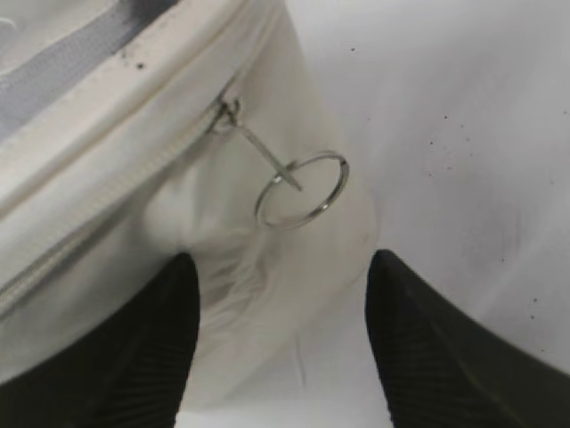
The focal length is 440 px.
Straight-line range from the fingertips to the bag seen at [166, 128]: 0.060m.
